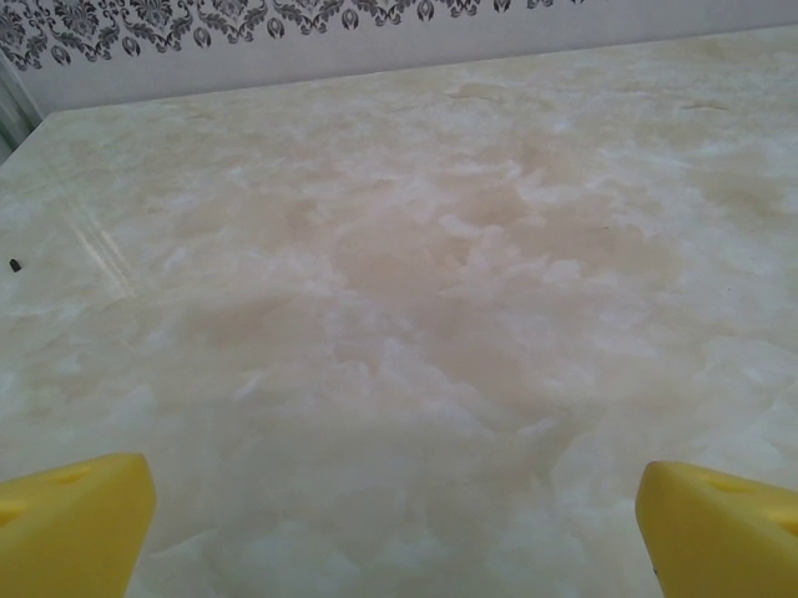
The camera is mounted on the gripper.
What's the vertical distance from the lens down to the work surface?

17.0 cm

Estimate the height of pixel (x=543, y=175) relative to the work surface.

0.0 cm

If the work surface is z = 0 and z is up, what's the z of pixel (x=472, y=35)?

1.8 cm

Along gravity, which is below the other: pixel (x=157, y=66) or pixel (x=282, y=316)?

pixel (x=282, y=316)

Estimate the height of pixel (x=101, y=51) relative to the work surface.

4.1 cm

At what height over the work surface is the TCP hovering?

7.8 cm

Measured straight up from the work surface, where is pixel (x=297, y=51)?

2.2 cm

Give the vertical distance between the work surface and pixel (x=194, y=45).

3.6 cm

